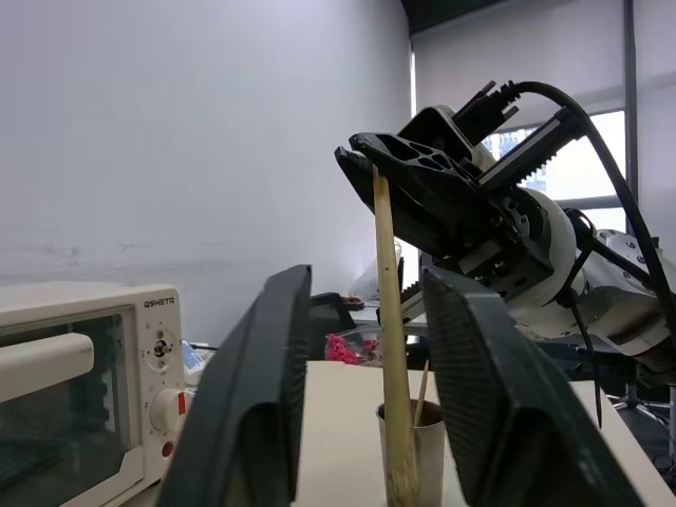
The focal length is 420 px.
The picture puts the skewer @ (x=387, y=317) at a depth of 11 centimeters.
The spot at pixel (x=62, y=324) is farther from the camera than the spot at pixel (x=204, y=380) by 24 centimeters.
Between the spot at pixel (x=305, y=267) and the skewer @ (x=387, y=317), the distance is 3 centimeters.
In this image, the depth of the spot at pixel (x=225, y=40) is roughly 102 centimeters.
The spot at pixel (x=77, y=243) sits 71 centimeters from the camera.
Measured in 3D, the distance from the spot at pixel (x=538, y=308) to the spot at pixel (x=77, y=243) is 74 centimeters.
From the viewpoint of this photo, the spot at pixel (x=305, y=267) is 10 centimeters away.
